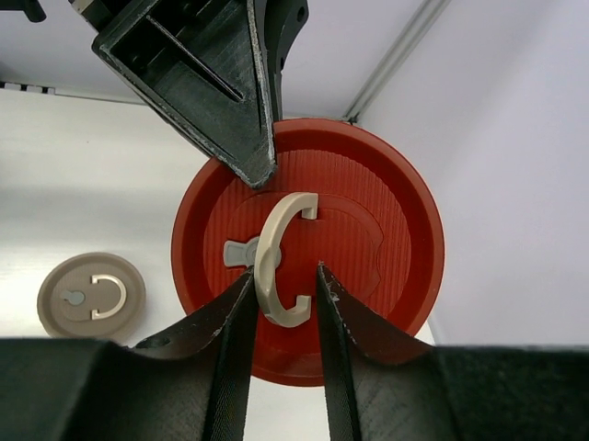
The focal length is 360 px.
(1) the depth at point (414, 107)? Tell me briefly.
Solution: Close to 0.727 m.
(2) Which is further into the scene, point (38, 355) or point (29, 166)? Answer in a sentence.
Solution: I'd go with point (29, 166).
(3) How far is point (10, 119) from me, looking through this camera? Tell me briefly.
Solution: About 0.549 m.
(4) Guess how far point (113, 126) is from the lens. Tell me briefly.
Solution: Maybe 0.614 m.
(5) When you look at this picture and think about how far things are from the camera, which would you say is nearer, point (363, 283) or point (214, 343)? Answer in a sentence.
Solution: Point (214, 343) is nearer.
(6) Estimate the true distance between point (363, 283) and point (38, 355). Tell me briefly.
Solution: 0.132 m or so.
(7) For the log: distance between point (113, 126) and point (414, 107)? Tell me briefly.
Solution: About 0.569 m.
